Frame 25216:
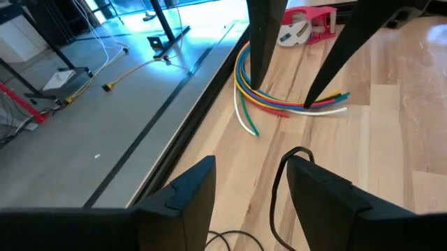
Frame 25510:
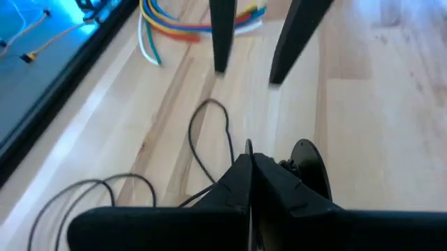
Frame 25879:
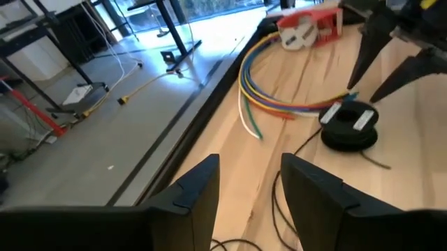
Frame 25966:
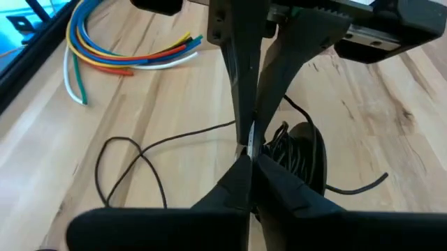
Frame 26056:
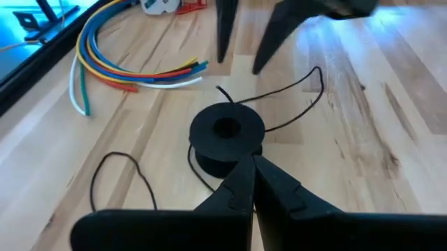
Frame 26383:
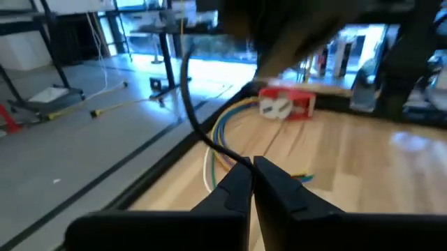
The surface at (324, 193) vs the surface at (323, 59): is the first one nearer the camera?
Yes

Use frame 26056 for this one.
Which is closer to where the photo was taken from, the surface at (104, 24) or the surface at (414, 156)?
The surface at (414, 156)

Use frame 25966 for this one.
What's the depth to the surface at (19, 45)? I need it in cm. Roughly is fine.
212 cm

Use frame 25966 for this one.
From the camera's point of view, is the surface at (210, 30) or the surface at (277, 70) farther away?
The surface at (210, 30)

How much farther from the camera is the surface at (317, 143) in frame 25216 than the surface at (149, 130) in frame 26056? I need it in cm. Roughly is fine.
8 cm

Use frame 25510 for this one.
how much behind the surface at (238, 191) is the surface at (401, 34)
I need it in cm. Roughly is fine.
18 cm

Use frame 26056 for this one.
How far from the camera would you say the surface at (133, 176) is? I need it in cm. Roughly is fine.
21 cm

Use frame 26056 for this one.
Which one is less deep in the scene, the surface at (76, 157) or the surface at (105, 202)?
The surface at (105, 202)

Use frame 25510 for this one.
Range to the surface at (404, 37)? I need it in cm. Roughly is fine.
24 cm

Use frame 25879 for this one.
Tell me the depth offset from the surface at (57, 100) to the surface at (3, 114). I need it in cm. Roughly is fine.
-56 cm

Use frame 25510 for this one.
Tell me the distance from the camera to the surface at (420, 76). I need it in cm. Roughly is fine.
21 cm

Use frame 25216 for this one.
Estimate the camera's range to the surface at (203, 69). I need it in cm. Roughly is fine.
228 cm

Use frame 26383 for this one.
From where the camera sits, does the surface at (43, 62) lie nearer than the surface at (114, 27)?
Yes

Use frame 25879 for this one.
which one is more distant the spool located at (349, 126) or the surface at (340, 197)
The spool located at (349, 126)

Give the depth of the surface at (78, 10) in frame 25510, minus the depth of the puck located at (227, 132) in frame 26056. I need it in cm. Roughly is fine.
234 cm

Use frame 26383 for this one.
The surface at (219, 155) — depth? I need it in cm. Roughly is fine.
43 cm

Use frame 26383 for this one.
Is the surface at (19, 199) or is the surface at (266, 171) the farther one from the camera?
The surface at (19, 199)

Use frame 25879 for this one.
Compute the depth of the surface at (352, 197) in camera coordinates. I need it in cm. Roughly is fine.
6 cm

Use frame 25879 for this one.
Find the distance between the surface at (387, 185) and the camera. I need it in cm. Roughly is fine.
24 cm

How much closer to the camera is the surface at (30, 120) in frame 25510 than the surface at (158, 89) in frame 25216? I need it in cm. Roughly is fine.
198 cm

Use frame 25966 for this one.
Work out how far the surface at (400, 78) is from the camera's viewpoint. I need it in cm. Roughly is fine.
23 cm

